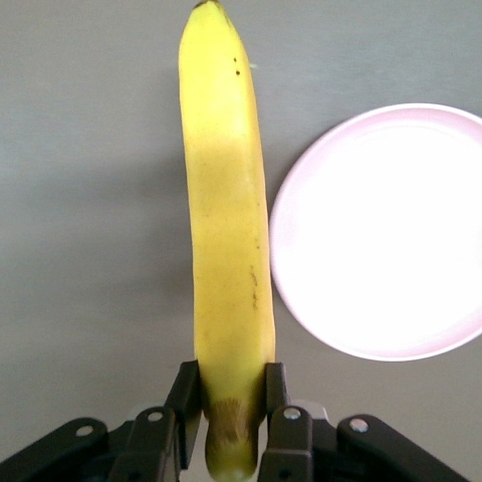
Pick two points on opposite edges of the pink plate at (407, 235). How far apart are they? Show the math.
Actual size ~ 19.6 cm
Opposite edges: (407, 104), (407, 358)
Size in pixels = 358 - 104 = 254 px
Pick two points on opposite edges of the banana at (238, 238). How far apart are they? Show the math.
Actual size ~ 2.8 cm
Opposite edges: (192, 242), (267, 237)
Size in pixels = sqrt((267 - 192)**2 + (242 - 237)**2) = 75 px
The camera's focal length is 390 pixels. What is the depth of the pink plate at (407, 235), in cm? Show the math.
Depth = focal length * actual size / size in pixels = 390 * 19.6 / 254 = 30.1 cm
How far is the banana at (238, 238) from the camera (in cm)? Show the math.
Depth = focal length * actual size / size in pixels = 390 * 2.8 / 75 = 14.6 cm
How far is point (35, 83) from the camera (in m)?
0.290
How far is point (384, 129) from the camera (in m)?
0.277
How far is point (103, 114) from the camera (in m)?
0.294
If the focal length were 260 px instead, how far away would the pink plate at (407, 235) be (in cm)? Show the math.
Depth = focal length * actual size / size in pixels = 260 * 19.6 / 254 = 20.1 cm
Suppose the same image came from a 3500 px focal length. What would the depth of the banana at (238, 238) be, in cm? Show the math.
Depth = focal length * actual size / size in pixels = 3500 * 2.8 / 75 = 130.7 cm
